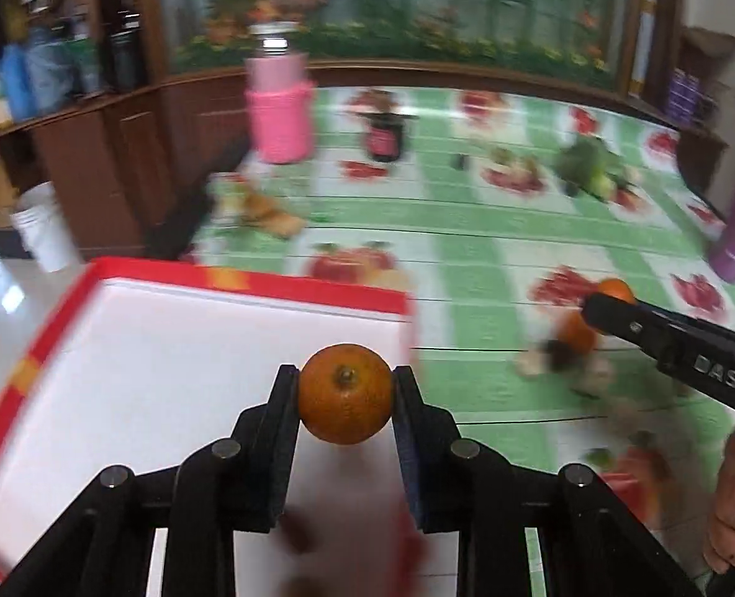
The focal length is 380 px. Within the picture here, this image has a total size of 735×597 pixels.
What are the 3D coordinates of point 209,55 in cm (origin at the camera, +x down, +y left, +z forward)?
(-85.4, 55.0, 106.7)

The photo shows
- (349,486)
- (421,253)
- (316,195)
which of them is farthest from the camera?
(316,195)

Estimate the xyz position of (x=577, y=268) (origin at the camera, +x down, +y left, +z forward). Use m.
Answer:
(-0.027, -0.205, 0.334)

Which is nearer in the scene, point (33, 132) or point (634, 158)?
point (634, 158)

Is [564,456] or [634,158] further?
[634,158]

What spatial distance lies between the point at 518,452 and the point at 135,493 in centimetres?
21.0

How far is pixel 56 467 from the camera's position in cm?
16.3

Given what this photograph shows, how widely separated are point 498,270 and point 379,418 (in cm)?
25.6

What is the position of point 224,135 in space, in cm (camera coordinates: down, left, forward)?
(-58.9, 51.6, 123.1)

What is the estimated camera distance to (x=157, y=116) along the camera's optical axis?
113.6 centimetres

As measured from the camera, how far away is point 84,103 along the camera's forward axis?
96.6 centimetres

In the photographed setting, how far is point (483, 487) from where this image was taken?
0.213 feet

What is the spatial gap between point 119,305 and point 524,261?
35.8cm

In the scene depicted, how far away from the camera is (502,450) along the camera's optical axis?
8.27 inches

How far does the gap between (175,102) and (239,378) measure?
131.2cm

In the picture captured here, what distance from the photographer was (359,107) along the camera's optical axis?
561mm

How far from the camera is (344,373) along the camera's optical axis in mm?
101

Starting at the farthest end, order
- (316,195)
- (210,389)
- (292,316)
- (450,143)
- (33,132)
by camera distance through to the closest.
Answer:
(33,132)
(450,143)
(316,195)
(292,316)
(210,389)

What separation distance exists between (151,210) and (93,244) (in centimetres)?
36.2

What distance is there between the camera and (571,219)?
1.310ft

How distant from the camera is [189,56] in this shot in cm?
106.3

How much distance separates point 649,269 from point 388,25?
1.180 m

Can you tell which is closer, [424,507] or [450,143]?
[424,507]
